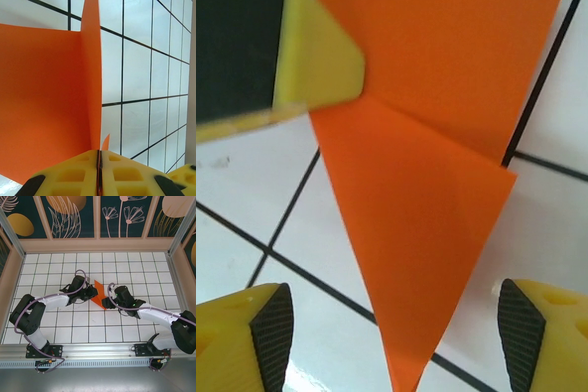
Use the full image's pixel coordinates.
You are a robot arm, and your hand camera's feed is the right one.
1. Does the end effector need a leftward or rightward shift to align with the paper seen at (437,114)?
right
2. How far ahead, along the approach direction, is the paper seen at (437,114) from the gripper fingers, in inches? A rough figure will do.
about 3 in
